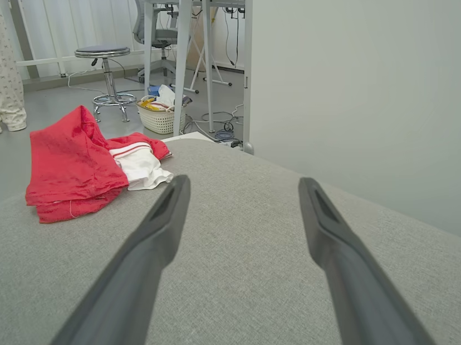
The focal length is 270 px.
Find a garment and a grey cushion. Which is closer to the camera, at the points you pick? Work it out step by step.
Garment: at (77, 181), depth ≈ 39.3 cm
Grey cushion: at (243, 308), depth ≈ 25.7 cm
Depths: 25.7 < 39.3
Closer to the camera: grey cushion
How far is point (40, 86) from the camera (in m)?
2.497
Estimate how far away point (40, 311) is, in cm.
26.8
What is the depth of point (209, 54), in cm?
148.8
